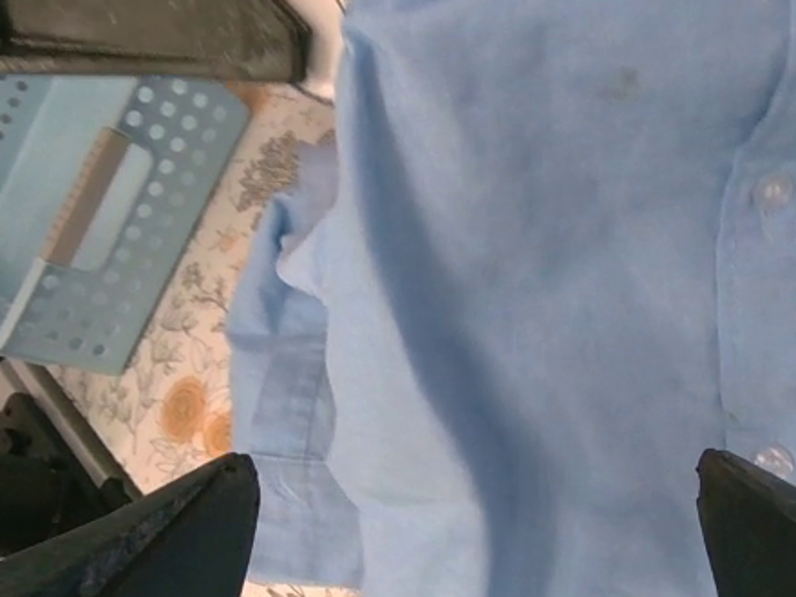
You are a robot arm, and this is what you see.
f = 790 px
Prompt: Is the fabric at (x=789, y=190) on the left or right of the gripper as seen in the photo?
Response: right

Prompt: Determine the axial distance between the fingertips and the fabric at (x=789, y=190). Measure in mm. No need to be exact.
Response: 100

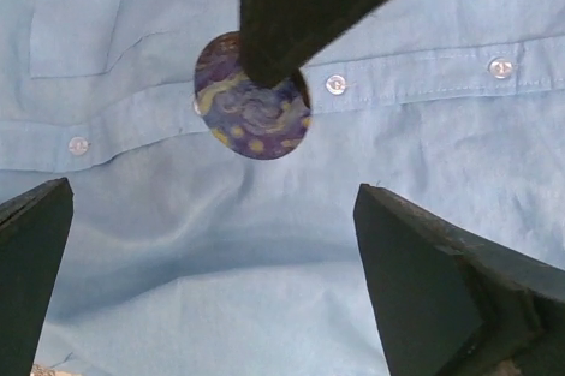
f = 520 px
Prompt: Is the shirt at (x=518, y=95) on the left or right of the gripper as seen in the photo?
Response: right

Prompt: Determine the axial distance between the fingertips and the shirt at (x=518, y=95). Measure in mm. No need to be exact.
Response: 119

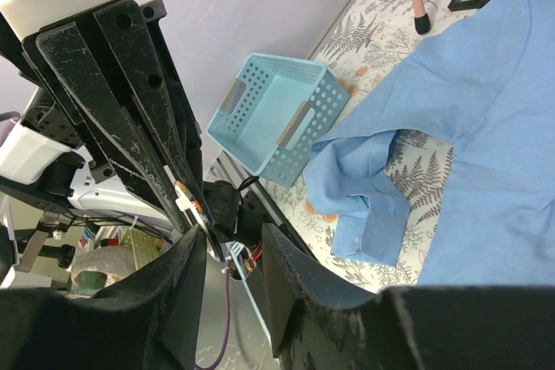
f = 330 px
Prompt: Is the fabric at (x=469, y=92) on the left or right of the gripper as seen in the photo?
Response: right

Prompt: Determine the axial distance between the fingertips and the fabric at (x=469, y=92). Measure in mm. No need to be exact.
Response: 261

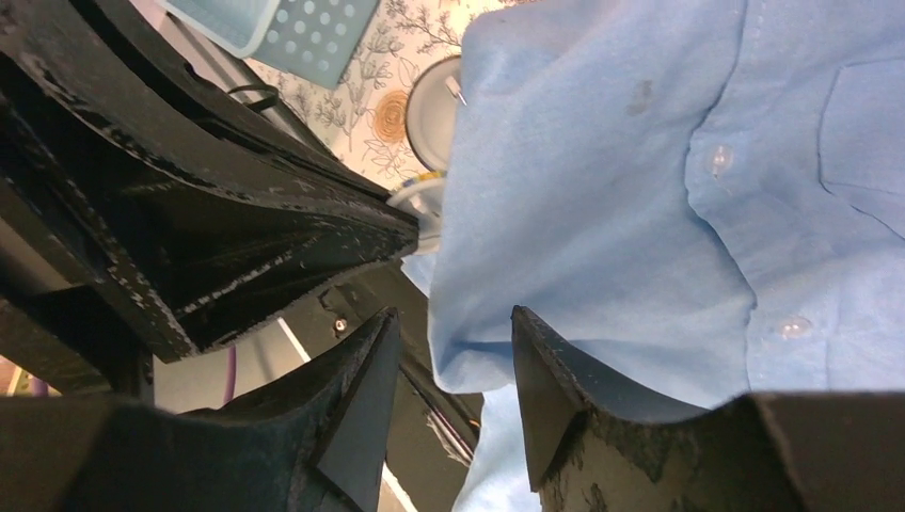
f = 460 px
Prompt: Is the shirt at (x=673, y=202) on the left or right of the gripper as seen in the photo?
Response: right

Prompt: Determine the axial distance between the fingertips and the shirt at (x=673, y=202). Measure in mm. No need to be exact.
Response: 47

